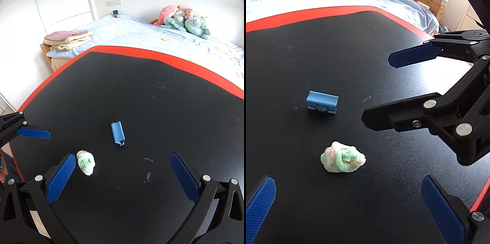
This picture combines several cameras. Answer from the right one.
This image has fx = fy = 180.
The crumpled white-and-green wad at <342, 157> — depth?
152 millimetres.

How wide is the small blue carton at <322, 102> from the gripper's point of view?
Around 21 millimetres, I'd say.

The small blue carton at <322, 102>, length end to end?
33 millimetres or so.

